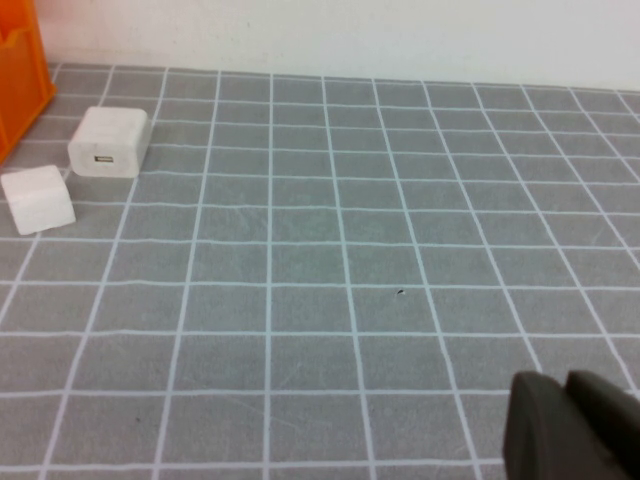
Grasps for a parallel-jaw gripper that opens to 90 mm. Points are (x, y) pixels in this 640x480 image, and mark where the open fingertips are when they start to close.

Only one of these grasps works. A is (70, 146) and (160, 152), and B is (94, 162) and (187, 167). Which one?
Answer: A

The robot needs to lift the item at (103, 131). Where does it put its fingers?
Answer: [[69, 134], [170, 146]]

